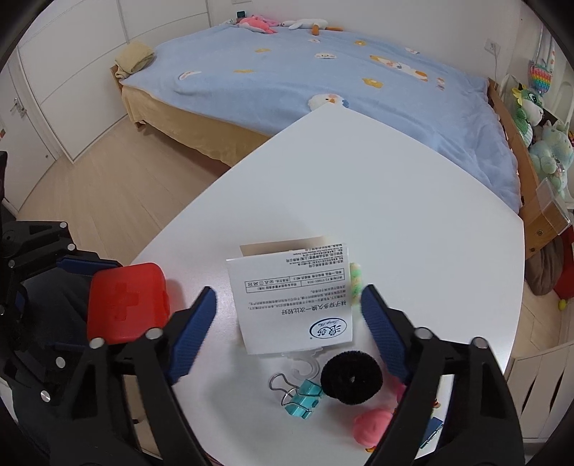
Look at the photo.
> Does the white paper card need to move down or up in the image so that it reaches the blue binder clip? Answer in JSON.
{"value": "down"}
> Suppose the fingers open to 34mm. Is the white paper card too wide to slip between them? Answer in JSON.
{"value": true}
